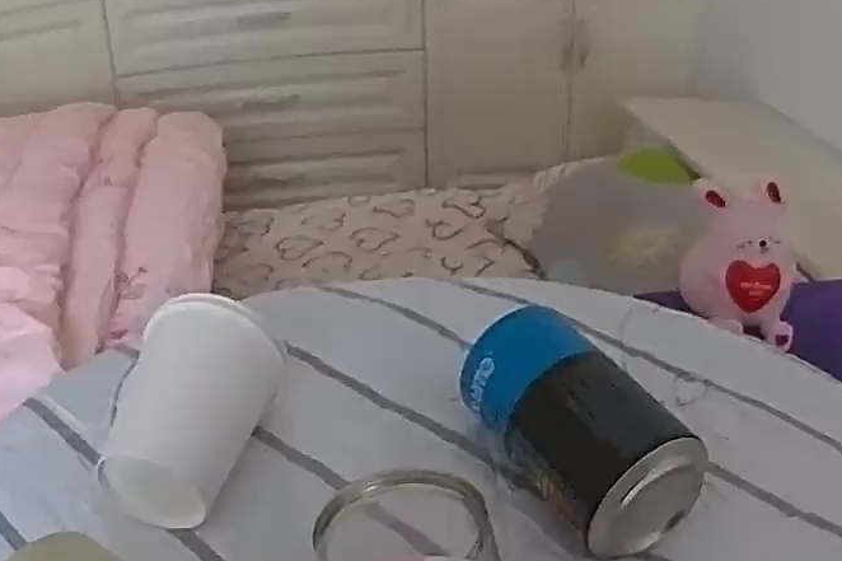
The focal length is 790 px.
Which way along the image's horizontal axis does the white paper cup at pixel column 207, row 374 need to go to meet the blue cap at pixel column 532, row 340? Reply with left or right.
Right
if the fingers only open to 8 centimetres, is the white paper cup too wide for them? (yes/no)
No
